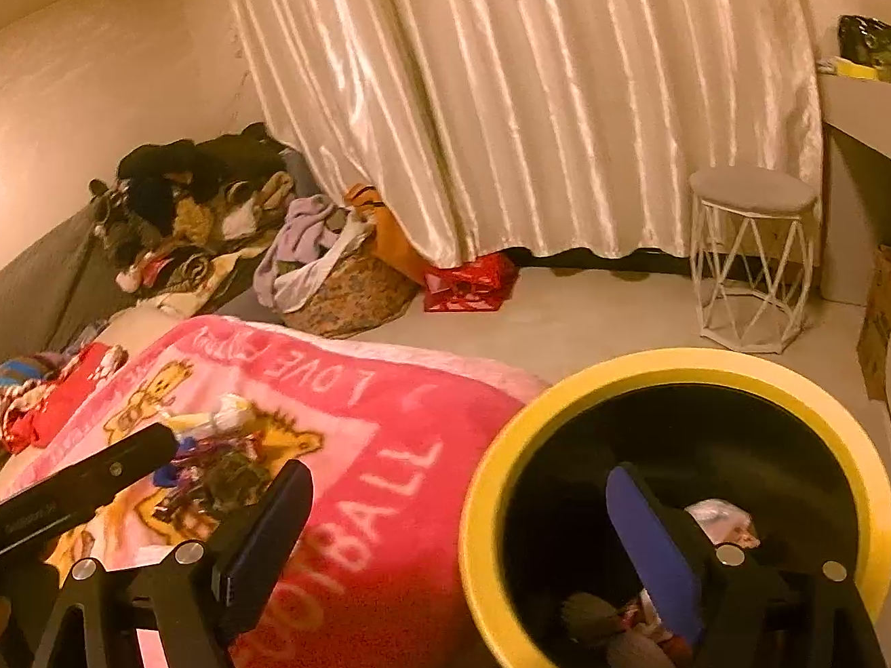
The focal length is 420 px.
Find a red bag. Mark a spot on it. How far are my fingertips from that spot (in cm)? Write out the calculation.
Where the fingertips would meet: at (464, 472), depth ≈ 12.9 cm
Red bag: at (476, 286), depth ≈ 152.3 cm
Forward = object depth - fingertip depth = 152.3 - 12.9 = 139.4 cm
Right of the fingertips ≈ 5.5 cm
Down from the fingertips ≈ -29.8 cm
Total distance = √(forward² + right² + down²) = √(139.4² + 5.5² + (-29.8)²) = 142.7 cm
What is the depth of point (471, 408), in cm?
34.4
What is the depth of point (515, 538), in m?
0.24
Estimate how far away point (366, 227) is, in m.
1.44
